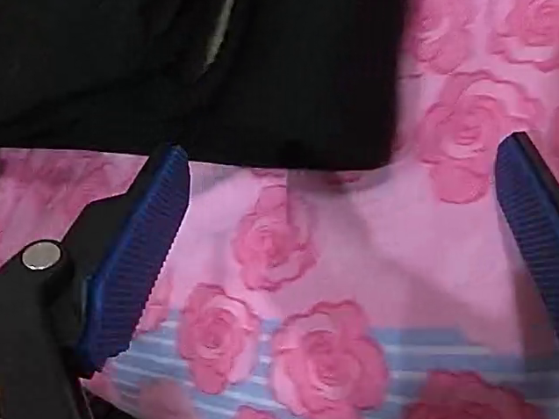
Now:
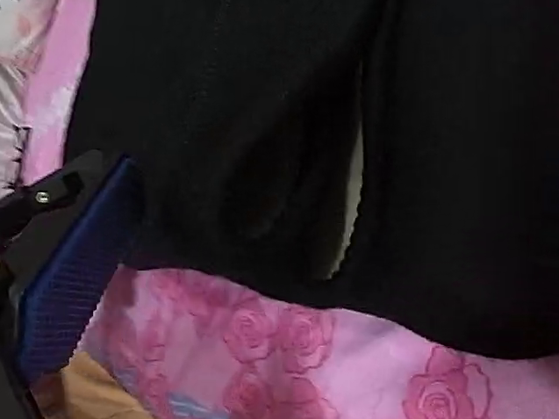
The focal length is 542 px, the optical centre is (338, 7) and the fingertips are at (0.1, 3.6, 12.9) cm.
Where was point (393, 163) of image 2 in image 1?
[257, 6]
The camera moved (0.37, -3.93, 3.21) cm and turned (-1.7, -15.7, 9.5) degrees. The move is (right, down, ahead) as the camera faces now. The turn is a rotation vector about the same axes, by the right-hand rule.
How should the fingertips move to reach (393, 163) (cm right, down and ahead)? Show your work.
In image 1: (257, 6)
Lens distortion: small
With the camera's turn undone = (257, 6) rotated by (1.7, 15.7, -9.5) degrees = (405, -9)
Shift in y = -9 - 163 = -172 px
Pixels from centre = -9 - 7 = -16 px
Depth = (focal length * move down - pixels from centre * move ahead) / shift = (542 * (-3.93) - (-16) * 3.21) / (-172) = (-2130.06 - (-51.36)) / (-172) = -2078.7 / (-172) = 12.1 cm
Right of the camera = (x - centre x) * depth / focal length = (393 - 338) * 12.1 / 542 = 1.2 cm
Down from the camera = (y - centre y) * depth / focal length = (163 - 7) * 12.1 / 542 = 3.5 cm
Offset = (right, down, depth) - fingertips = (1.2, 3.5, 12.1) - (0.1, 3.6, 12.9) = (1.1, -0.1, -0.8) cm
Would the fingertips close on that exact spot? yes
